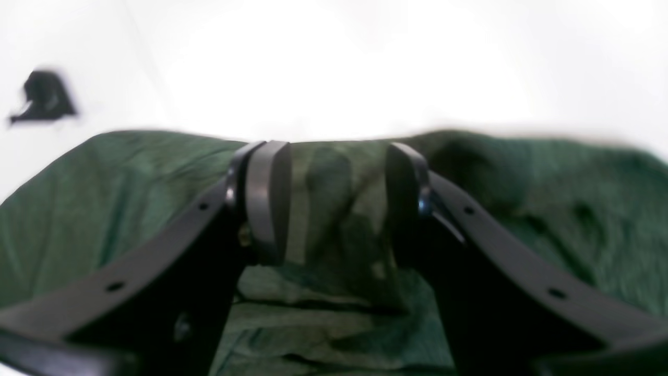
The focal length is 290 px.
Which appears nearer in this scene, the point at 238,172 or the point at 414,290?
the point at 238,172

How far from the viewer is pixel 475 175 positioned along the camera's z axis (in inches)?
4.93

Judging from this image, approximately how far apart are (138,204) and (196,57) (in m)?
0.09

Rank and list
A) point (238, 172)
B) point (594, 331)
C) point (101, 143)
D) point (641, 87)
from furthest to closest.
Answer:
point (101, 143) → point (641, 87) → point (238, 172) → point (594, 331)

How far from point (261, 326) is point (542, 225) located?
0.14 meters

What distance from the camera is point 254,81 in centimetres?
15.5

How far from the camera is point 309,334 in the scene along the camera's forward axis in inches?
5.89

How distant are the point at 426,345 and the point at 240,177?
0.12m

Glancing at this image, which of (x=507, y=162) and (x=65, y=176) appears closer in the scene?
(x=507, y=162)

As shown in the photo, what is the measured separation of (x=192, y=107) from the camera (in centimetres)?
16.6

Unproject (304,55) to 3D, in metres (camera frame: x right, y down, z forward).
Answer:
(-0.015, -0.068, 0.146)

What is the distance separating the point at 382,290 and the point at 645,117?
0.446ft

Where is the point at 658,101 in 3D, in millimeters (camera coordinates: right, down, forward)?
(135, -36, 117)

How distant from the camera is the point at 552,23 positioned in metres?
0.12

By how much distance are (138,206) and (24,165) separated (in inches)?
4.72

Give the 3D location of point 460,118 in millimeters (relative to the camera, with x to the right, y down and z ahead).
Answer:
(59, -33, 135)

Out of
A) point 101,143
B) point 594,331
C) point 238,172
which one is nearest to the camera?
point 594,331

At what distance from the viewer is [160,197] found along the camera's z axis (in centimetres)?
16.2

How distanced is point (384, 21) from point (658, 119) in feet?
0.41

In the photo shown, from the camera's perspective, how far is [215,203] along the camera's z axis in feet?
0.27

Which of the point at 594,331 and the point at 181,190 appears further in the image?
the point at 181,190

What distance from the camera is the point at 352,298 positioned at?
0.14 m

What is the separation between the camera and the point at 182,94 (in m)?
0.17
